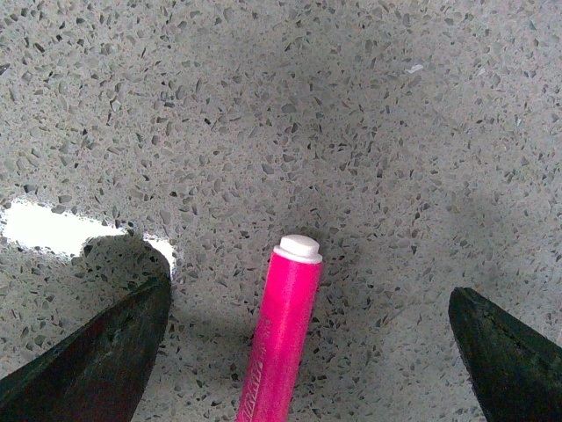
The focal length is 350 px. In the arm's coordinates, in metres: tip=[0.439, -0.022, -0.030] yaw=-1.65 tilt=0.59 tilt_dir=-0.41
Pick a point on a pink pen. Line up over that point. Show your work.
Pink pen: pixel (295, 265)
Spot straight below the gripper: (308, 293)
Error right in the picture ≈ -0.005 m
Error up in the picture ≈ 0.008 m
Picture right, in the arm's axes = (cos(yaw), sin(yaw)) = (cos(-1.65), sin(-1.65)) = (-0.079, -0.997)
Picture up, in the arm's axes = (-sin(yaw), cos(yaw)) = (0.997, -0.079)
Move = error right · picture right + error up · picture up = -0.005 · (-0.079, -0.997) + 0.008 · (0.997, -0.079) = (0.008, 0.004) m
New position = tip + move = (0.439, -0.022) + (0.008, 0.004) = (0.447, -0.018) m
Distance to move = √(0.008² + 0.004²) = 0.009 m
Lined up already (within 0.02 m)? 0.009 < 0.02, so yes
